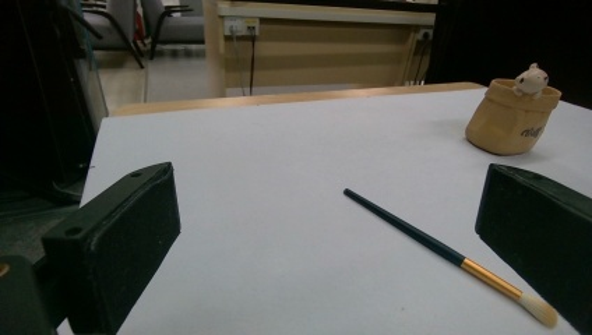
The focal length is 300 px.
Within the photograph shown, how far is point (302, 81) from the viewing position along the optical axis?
1.791 m

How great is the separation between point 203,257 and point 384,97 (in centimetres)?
44.3

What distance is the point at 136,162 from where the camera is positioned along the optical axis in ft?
0.959

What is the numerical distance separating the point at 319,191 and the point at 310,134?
120 mm

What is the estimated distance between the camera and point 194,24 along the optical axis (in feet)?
11.792

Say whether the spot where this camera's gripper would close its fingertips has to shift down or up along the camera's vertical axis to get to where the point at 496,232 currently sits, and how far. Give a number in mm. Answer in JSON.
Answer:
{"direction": "down", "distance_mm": 17}

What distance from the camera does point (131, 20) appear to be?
3369mm

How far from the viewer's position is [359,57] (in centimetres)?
184.5

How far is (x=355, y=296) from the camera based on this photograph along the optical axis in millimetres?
184

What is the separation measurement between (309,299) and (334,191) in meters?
0.117

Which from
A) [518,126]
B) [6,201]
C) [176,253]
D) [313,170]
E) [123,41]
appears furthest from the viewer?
[123,41]

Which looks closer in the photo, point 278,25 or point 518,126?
point 518,126

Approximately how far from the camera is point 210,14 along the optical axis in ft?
5.398

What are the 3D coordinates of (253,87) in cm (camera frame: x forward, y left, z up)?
(172.9, 24.2, 45.8)

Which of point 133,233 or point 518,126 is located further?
point 518,126

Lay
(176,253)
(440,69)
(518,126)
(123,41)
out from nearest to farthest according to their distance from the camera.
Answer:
(176,253)
(518,126)
(440,69)
(123,41)

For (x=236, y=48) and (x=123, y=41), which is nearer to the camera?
(x=236, y=48)

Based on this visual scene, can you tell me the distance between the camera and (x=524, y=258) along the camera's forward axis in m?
0.079

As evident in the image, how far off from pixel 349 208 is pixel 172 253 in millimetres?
142

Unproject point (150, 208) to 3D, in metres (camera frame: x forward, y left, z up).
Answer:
(0.076, 0.037, -0.010)

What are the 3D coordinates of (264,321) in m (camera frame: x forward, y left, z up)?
(0.165, 0.017, -0.084)

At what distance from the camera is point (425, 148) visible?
0.371 m

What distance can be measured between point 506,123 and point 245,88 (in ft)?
4.832

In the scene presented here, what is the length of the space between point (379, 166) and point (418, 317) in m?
0.174

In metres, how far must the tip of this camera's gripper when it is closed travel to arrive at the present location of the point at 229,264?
0.117

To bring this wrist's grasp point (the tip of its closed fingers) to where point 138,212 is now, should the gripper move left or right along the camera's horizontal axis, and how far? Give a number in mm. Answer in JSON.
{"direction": "left", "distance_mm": 47}

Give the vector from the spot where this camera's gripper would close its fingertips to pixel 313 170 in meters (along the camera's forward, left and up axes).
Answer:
(0.194, -0.008, -0.002)
